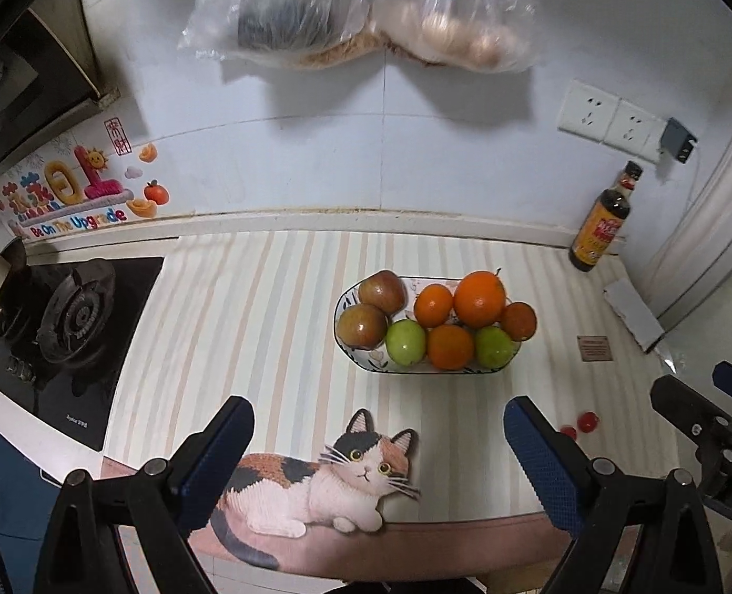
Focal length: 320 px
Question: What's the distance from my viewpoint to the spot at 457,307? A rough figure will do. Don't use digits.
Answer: seventeen inches

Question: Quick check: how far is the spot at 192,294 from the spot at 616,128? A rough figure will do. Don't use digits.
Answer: thirty inches

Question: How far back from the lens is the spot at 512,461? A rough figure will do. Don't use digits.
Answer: fourteen inches

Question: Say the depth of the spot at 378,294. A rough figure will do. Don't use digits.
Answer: seventeen inches

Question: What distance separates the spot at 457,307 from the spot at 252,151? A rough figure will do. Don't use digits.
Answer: sixteen inches

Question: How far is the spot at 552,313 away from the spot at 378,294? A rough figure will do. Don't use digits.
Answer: twelve inches

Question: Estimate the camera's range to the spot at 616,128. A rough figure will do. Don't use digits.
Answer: thirteen inches

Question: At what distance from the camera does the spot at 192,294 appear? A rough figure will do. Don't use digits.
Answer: twenty inches

